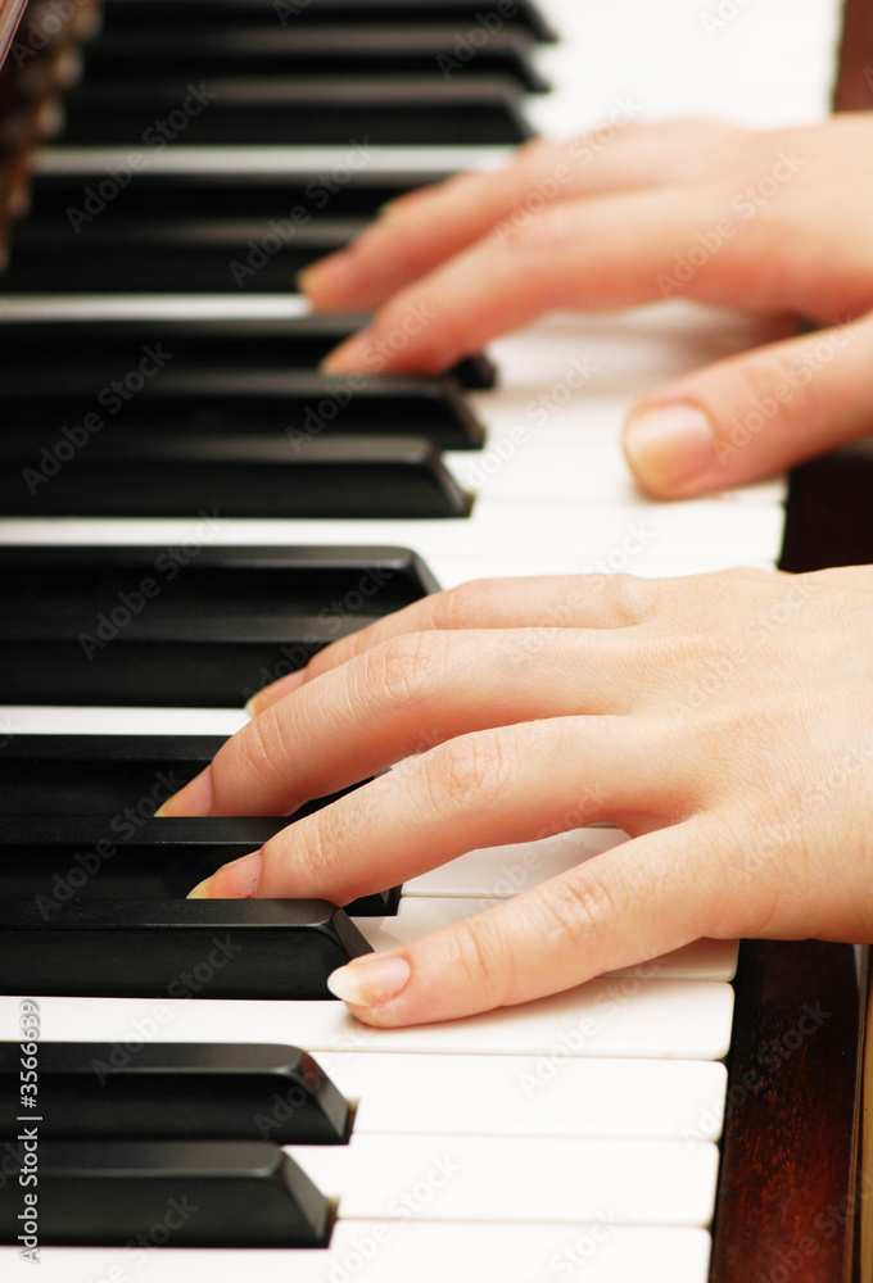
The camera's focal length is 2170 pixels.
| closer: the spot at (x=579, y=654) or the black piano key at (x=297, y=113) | the spot at (x=579, y=654) |
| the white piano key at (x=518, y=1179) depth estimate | 25.4cm |
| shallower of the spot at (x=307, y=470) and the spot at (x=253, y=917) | the spot at (x=253, y=917) |
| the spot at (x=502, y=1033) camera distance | 26.8cm |
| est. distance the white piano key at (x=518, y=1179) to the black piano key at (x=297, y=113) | 24.1cm |
